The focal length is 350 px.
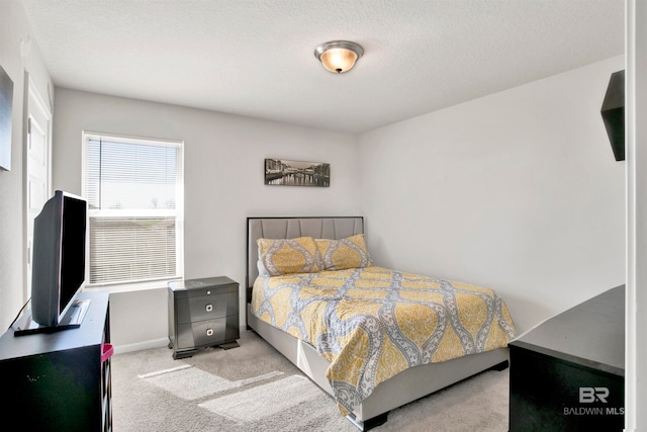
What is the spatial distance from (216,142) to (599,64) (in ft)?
11.3

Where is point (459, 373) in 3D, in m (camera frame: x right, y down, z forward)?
(1.01, 1.18, 2.59)

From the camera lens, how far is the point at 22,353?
1.11 m

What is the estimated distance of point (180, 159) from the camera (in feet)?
11.9

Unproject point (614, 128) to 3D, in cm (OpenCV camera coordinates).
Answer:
(108, -32, 129)

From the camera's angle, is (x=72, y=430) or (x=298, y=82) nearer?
(x=72, y=430)

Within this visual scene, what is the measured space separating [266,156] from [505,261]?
2.75m

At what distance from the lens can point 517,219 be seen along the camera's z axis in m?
3.06

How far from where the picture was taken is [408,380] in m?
2.29

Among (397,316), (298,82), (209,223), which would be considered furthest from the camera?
(209,223)

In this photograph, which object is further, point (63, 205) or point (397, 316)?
point (397, 316)

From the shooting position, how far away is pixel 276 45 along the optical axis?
229cm

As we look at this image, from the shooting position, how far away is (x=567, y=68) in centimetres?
266

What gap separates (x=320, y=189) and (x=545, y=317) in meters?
2.78

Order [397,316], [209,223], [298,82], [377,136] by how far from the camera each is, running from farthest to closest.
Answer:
[377,136], [209,223], [298,82], [397,316]

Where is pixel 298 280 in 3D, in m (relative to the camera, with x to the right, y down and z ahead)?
(-0.24, 0.62, 3.33)

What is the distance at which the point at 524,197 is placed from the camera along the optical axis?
301 centimetres

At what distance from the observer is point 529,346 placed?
3.40ft

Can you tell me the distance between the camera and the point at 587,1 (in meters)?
1.83

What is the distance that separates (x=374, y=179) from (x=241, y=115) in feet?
6.12

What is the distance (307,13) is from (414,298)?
2047 mm

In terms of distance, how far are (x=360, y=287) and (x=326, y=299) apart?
1.77 feet

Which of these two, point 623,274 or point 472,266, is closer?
point 623,274
